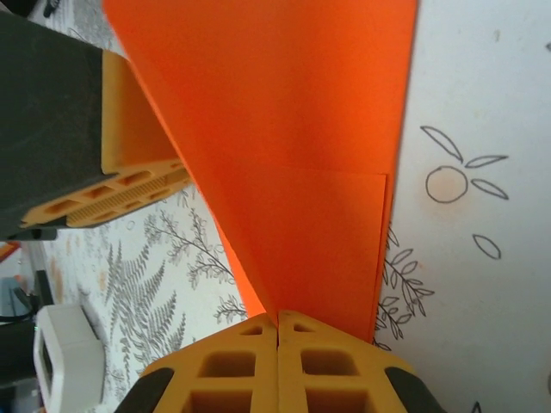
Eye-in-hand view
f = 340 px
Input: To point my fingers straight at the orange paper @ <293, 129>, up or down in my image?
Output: Needs to go up.
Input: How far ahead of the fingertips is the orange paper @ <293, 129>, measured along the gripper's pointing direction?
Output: 25 mm or so.
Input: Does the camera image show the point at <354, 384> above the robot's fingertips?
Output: No.
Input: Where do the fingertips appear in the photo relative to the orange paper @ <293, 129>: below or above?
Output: In the photo, the fingertips are below the orange paper @ <293, 129>.
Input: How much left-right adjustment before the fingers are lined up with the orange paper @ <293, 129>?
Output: Around 4 mm right.
